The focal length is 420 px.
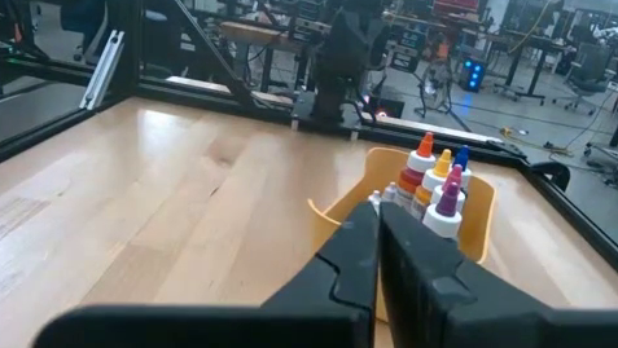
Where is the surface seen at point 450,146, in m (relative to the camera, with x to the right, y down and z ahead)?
(0.263, -0.051, 0.768)

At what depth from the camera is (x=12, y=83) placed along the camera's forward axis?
76.4cm

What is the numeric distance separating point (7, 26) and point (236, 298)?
779 millimetres

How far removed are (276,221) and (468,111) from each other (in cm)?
371.6

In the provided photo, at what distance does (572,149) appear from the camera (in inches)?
139.50

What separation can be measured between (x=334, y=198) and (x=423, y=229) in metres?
0.441

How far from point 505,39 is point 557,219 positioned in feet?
13.525

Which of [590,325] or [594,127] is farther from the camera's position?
[594,127]

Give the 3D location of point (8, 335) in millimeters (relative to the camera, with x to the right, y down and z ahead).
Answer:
(-190, 103, 279)

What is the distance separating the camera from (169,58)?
802 mm

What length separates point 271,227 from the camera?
0.445 meters

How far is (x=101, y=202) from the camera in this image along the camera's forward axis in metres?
0.434

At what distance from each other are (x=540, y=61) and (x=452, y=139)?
4.057 m

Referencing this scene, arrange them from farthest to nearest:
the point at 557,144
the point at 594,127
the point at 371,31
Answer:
the point at 594,127 → the point at 557,144 → the point at 371,31

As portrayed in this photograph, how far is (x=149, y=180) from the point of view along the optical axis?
49.3cm

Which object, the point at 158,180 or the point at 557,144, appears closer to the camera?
the point at 158,180

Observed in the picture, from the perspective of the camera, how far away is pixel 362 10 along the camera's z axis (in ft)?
1.871

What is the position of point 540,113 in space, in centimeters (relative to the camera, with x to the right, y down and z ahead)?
(233.2, -61.2, 408.3)

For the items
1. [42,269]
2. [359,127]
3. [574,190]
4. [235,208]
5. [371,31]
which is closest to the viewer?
[42,269]

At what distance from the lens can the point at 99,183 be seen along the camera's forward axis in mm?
468

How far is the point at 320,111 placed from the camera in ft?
2.449

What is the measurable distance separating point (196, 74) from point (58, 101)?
0.252 meters
